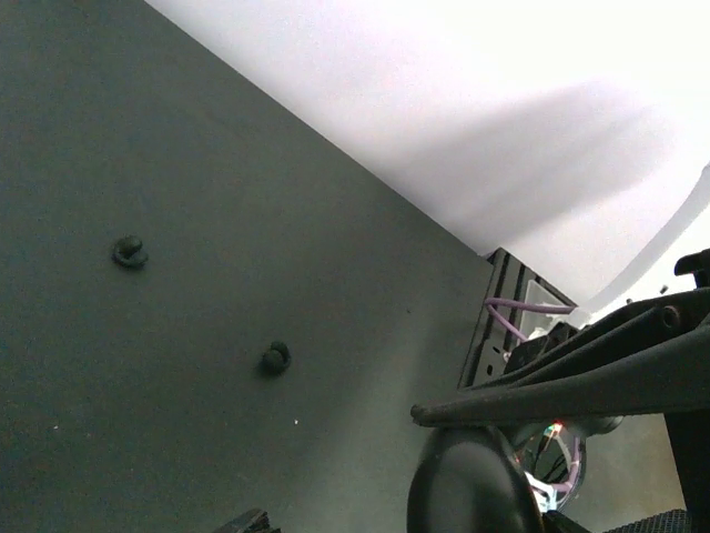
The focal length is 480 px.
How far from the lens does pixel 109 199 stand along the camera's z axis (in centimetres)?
43.3

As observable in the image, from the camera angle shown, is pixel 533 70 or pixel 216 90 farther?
pixel 216 90

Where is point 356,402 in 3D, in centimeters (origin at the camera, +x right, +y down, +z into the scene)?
(0.2, 11.7, 41.8)

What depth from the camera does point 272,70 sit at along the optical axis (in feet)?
2.247

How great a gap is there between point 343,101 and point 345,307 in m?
0.324

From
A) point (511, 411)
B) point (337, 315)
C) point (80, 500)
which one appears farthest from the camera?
point (337, 315)

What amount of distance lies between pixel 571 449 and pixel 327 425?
0.910 feet

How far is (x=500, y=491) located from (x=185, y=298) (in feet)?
1.168

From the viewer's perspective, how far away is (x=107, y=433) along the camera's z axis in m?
0.316

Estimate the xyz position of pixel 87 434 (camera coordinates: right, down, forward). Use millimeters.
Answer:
(-163, 103, 311)

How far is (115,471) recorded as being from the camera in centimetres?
30.5

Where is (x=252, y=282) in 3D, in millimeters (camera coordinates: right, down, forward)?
(-92, 15, 449)

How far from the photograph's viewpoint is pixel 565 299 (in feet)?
2.325

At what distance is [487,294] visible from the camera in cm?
61.7

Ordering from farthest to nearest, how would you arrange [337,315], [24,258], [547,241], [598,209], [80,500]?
1. [547,241]
2. [598,209]
3. [337,315]
4. [24,258]
5. [80,500]

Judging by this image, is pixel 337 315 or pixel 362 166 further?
pixel 362 166

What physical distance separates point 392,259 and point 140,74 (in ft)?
1.148

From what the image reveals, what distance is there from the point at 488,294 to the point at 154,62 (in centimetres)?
49.4

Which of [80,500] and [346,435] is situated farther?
[346,435]

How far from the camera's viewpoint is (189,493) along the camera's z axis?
315 millimetres

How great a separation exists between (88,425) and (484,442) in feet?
0.966

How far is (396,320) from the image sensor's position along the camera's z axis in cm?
50.6

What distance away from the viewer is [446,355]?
508 millimetres
